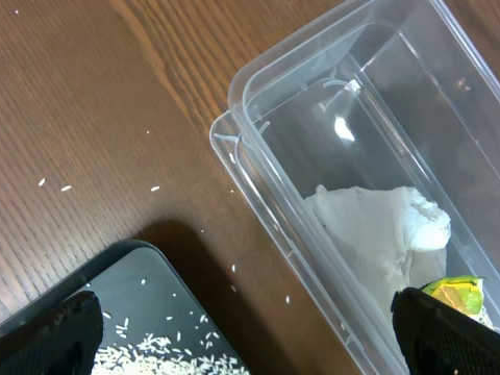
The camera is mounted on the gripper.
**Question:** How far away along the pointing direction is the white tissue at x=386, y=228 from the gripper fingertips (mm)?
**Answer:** 143 mm

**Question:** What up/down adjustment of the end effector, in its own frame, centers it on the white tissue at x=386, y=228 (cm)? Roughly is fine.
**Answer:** Down 7 cm

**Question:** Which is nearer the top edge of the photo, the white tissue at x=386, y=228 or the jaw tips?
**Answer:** The white tissue at x=386, y=228

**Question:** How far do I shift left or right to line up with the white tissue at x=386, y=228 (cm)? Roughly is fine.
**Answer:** Right 11 cm

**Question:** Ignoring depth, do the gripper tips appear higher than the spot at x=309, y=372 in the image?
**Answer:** Yes

